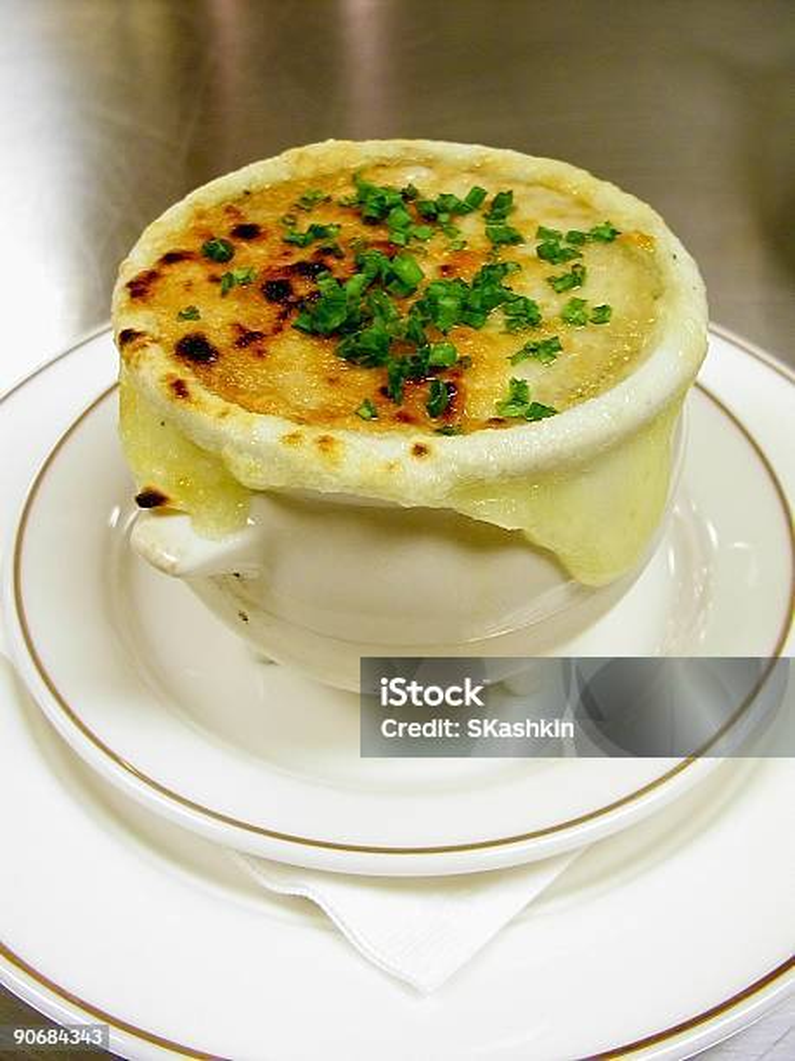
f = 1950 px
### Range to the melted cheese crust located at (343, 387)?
345 millimeters.

